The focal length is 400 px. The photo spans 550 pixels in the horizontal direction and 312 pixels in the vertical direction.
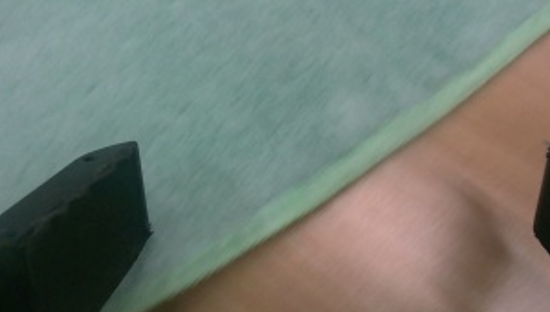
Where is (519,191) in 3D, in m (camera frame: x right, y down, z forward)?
(0.069, 0.010, 0.108)

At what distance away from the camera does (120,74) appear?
12.4 cm

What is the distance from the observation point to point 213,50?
0.411ft

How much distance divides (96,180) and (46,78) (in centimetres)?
7.3

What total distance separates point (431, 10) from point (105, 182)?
0.11 metres

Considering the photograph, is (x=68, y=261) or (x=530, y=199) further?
(x=530, y=199)

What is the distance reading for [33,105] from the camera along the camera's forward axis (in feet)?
0.40

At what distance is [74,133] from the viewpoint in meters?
0.12

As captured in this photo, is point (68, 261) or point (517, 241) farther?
point (517, 241)

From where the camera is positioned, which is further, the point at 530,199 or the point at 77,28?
the point at 77,28

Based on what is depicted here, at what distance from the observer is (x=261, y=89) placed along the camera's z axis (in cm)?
12.1

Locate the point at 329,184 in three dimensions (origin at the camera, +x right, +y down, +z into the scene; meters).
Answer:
(0.015, 0.008, 0.111)

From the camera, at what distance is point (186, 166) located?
114 mm

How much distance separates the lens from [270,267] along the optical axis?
10.5 centimetres

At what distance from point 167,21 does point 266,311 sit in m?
0.09

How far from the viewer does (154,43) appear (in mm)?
127

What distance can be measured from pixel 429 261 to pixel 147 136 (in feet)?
0.28
